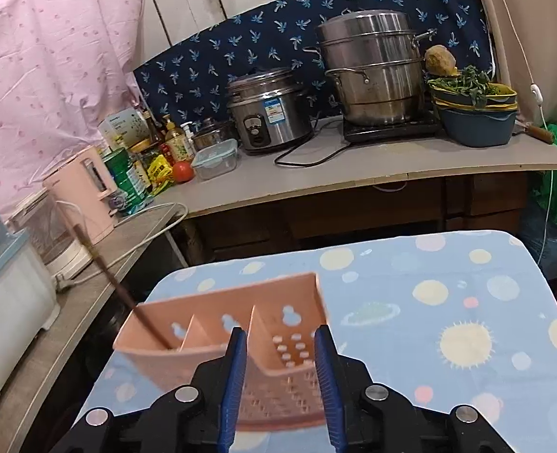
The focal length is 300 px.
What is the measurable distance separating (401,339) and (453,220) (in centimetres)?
59.3

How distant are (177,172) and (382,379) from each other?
0.909 m

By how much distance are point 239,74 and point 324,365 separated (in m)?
1.212

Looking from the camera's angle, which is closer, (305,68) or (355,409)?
(355,409)

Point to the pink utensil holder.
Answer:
(225, 334)

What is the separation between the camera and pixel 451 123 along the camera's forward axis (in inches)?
25.23

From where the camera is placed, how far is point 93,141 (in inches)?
37.92

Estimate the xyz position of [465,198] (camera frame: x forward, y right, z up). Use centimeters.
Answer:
(70.5, 50.7, 9.0)

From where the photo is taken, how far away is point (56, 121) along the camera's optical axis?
2.500 feet

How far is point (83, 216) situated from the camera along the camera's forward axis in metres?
0.684

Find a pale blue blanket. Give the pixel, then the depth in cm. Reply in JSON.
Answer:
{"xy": [472, 324], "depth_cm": 28.0}

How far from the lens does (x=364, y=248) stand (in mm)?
468

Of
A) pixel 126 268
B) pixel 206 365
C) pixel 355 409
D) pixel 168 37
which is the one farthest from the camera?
pixel 168 37

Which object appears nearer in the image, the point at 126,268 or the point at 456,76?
the point at 126,268

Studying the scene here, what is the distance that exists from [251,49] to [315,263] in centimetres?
94.0

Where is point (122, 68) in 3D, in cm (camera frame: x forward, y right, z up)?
(103.1, -65.5, 69.2)

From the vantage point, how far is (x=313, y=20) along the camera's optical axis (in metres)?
0.911

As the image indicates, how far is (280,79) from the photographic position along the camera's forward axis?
0.860m

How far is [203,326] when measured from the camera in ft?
0.889
